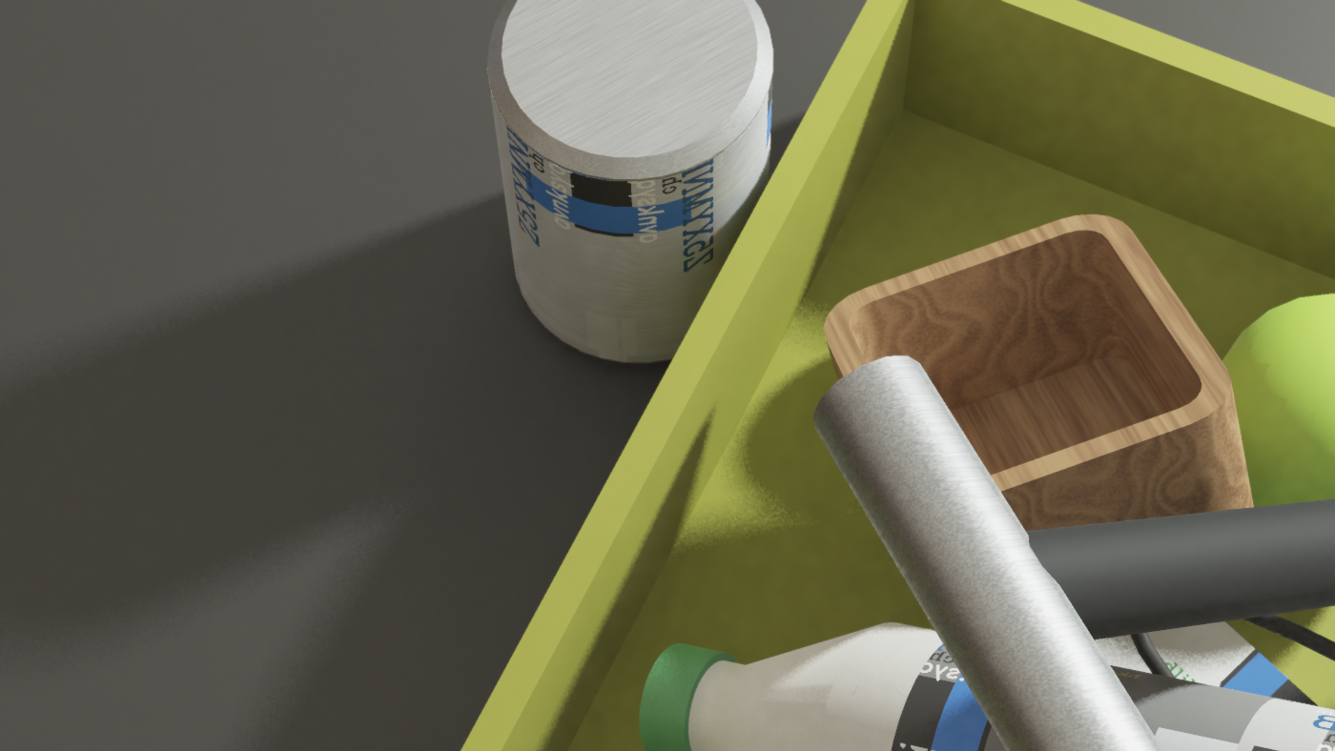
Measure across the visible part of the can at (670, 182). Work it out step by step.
Physical size ≈ 7.1 cm
Edge pixels: (503, 182), (768, 182)
Apparent size = 768 - 503 = 265 px
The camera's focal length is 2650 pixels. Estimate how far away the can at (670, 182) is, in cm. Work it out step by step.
Distance from the camera = focal length * physical size / apparent size = 2650 * 7.1 / 265 = 71.0 cm
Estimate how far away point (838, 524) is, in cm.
73.8
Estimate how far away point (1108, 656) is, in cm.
70.0
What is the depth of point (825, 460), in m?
0.75
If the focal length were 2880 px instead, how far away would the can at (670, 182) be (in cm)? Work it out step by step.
Distance from the camera = focal length * physical size / apparent size = 2880 * 7.1 / 265 = 77.2 cm
